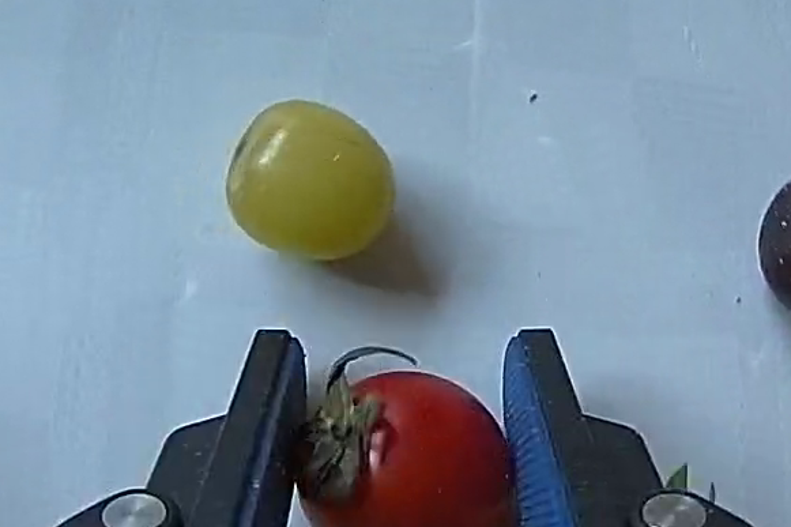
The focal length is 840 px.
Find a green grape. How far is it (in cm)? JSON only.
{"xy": [309, 188], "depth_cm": 12.2}
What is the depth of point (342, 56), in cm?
14.6
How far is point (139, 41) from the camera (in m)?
0.141
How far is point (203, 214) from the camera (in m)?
0.135
